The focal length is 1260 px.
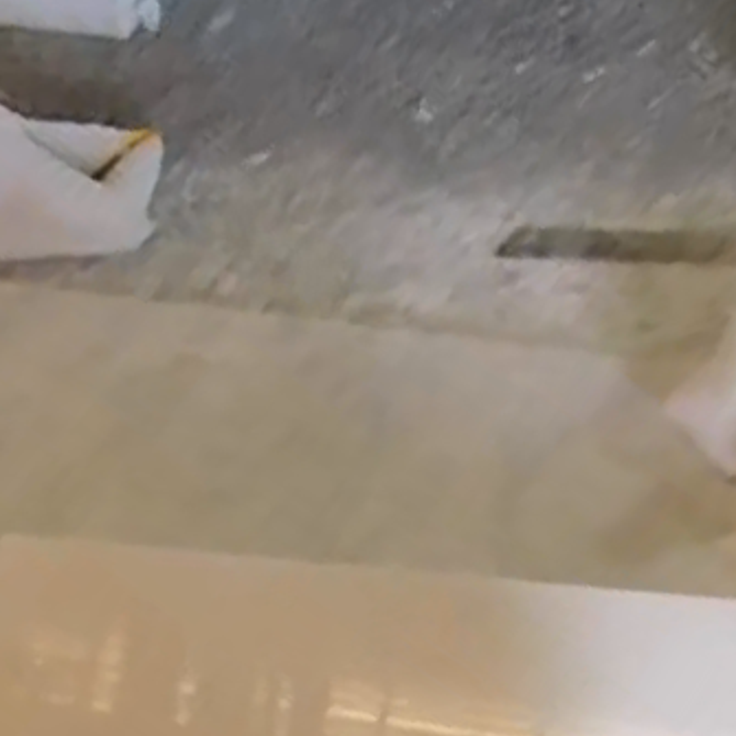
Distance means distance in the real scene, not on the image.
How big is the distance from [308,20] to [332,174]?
0.357 ft

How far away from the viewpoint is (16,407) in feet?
1.80

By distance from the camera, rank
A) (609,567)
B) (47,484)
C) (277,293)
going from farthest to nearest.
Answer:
(277,293) > (47,484) > (609,567)

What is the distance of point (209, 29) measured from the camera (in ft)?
2.28

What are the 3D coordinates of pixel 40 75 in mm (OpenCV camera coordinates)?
(-162, -144, 690)

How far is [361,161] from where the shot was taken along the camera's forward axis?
2.065 feet

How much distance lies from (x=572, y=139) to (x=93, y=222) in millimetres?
228

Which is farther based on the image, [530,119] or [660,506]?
[530,119]

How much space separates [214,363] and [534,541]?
162 mm

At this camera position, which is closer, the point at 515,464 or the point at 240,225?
the point at 515,464

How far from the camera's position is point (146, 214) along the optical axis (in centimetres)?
61.2

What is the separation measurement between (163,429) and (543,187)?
21.3cm

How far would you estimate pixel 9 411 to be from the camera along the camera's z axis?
1.799 feet

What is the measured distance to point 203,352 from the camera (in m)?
0.56

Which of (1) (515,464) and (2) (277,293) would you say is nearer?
(1) (515,464)

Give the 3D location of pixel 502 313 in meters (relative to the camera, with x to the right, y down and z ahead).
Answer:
(0.060, -0.024, 0.567)

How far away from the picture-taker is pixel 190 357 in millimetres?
558

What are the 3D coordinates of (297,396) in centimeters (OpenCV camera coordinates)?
(-2.9, 1.3, 53.7)

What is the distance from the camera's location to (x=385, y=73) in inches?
26.29

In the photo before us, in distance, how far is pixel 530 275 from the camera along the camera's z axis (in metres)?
0.58

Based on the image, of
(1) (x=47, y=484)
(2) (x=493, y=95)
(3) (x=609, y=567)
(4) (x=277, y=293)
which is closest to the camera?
(3) (x=609, y=567)

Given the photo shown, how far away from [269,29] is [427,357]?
0.757ft

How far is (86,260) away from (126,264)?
1.8 centimetres
